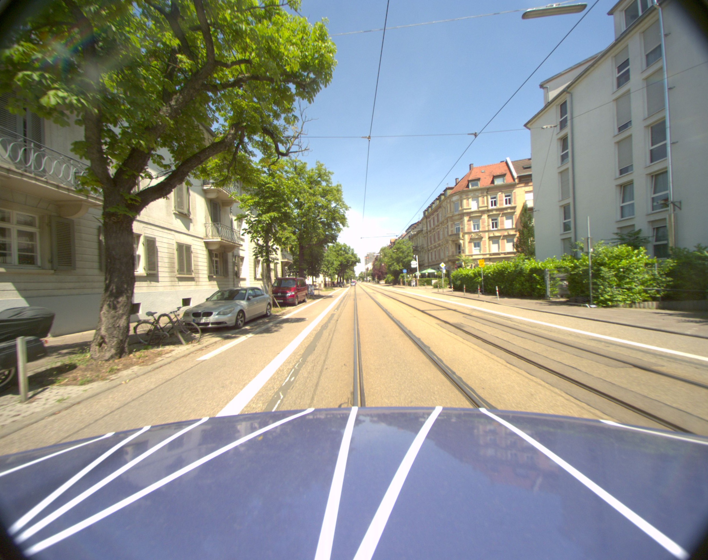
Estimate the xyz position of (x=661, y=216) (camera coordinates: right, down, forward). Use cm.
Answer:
(1658, -360, 1344)

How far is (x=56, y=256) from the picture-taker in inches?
303

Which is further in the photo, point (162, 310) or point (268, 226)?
point (268, 226)

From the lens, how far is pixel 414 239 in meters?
70.1

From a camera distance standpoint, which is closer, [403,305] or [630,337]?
[630,337]

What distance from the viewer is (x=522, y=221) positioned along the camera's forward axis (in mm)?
33796

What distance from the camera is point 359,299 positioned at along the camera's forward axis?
22065 millimetres

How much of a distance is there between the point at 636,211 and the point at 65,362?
83.6 ft

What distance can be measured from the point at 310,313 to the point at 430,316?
6.42 meters

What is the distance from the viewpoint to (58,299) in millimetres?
7803

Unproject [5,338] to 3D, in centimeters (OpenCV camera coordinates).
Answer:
(-491, 78, 348)

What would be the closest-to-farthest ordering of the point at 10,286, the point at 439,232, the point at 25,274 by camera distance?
1. the point at 10,286
2. the point at 25,274
3. the point at 439,232

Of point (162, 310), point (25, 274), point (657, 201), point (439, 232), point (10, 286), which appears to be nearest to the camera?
point (10, 286)

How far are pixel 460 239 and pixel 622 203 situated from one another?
25359 millimetres

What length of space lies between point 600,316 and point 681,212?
899 cm

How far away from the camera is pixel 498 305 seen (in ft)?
48.5

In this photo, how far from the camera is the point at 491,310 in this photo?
12.8 meters

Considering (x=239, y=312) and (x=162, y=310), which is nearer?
(x=239, y=312)

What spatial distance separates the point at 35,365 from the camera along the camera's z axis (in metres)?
3.66

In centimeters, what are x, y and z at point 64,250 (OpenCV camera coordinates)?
(-922, -101, 789)

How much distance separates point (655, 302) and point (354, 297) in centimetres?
1851

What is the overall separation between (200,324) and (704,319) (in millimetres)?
17434

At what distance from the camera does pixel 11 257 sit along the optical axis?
270 inches
